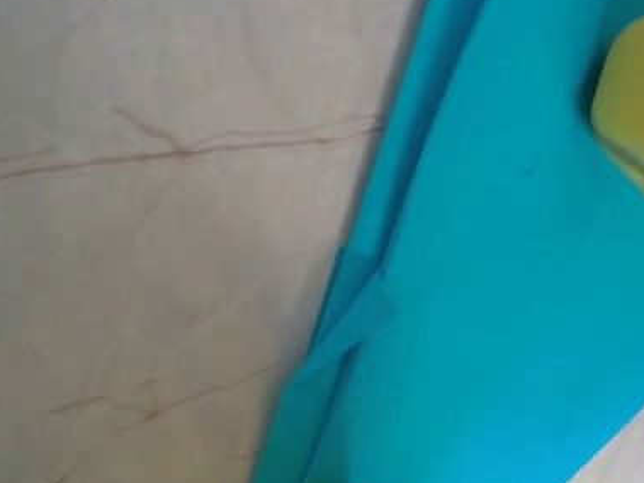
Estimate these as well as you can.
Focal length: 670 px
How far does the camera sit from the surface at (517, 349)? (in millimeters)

It's 102 millimeters away.

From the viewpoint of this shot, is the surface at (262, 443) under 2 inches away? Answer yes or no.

no

